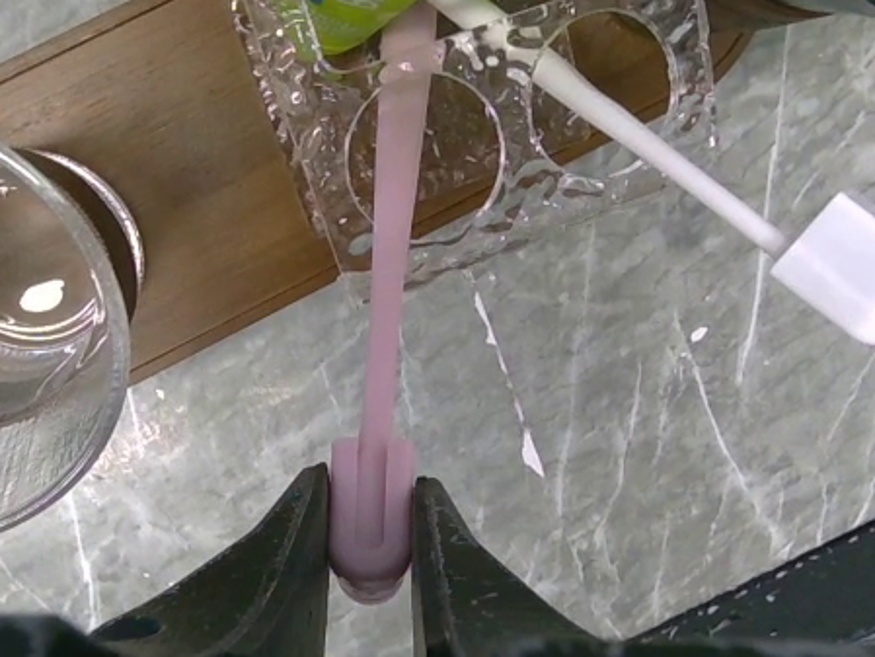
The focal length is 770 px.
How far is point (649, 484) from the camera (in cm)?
34.3
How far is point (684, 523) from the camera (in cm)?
35.4
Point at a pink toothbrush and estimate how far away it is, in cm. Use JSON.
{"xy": [375, 464], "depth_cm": 14.0}
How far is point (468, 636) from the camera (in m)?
0.07
